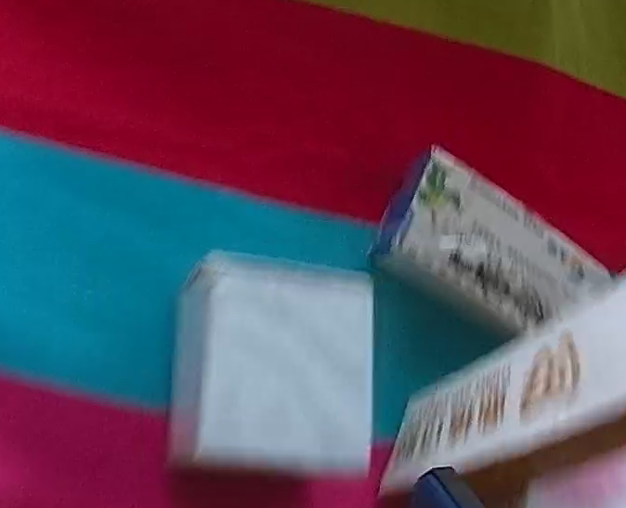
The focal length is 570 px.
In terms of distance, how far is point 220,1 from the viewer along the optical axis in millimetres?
133

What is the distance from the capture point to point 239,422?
0.091m

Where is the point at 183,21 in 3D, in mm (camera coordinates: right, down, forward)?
(-30, -58, 132)

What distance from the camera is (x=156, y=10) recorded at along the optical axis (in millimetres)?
130

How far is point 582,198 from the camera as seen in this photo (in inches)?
6.20

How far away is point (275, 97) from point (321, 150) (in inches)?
0.69

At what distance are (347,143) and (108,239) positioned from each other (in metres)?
0.064

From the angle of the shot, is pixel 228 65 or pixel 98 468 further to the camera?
pixel 228 65

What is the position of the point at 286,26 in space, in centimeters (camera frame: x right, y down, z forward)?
(-0.5, -5.8, 13.7)

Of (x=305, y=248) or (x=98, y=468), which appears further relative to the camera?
(x=305, y=248)

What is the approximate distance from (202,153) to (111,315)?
45mm

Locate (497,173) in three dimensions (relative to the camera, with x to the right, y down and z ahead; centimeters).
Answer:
(5.2, -2.3, 15.3)

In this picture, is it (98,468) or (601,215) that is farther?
(601,215)

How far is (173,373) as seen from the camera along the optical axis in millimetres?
117

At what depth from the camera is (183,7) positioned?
0.131 m

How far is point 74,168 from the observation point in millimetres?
122

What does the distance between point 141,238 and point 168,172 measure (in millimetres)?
18

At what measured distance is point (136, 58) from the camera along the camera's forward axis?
130 mm

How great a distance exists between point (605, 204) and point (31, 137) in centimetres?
15.9

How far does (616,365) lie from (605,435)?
1.2cm

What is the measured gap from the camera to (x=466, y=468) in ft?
0.344
